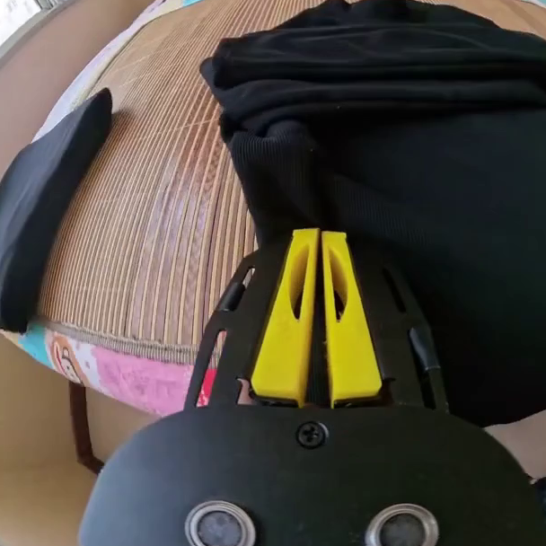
depth from camera for point (x=250, y=444)
A. 10.4 centimeters
B. 5.1 centimeters
C. 43.2 centimeters
D. 21.2 centimeters
B. 5.1 centimeters
Calculate the distance from point (x=250, y=444) to point (x=222, y=191).
A. 40.4 centimeters
B. 20.9 centimeters
B. 20.9 centimeters
Which is nearer in depth, point (x=164, y=127) or point (x=167, y=329)?
A. point (x=167, y=329)
B. point (x=164, y=127)
A. point (x=167, y=329)
Looking at this photo, what's the depth of point (x=208, y=221)?
A. 40.0 centimeters
B. 21.8 centimeters
B. 21.8 centimeters
